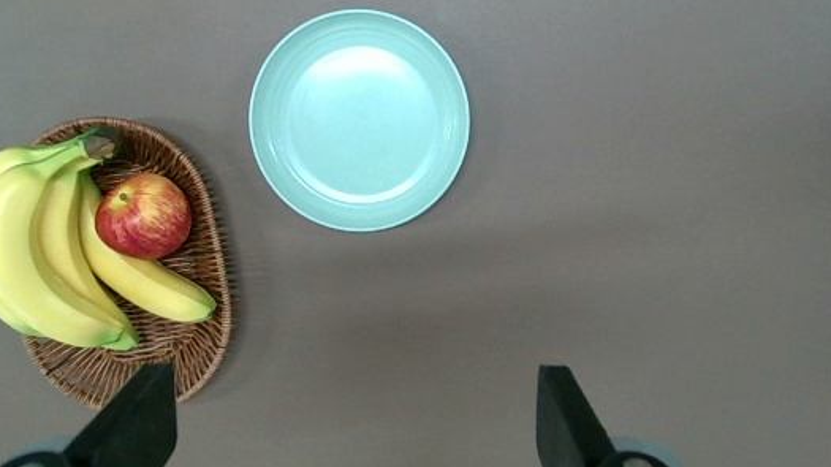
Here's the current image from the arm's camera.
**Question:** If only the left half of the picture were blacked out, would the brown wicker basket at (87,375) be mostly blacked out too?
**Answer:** Yes

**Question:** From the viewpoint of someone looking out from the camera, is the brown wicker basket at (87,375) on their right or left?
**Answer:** Left

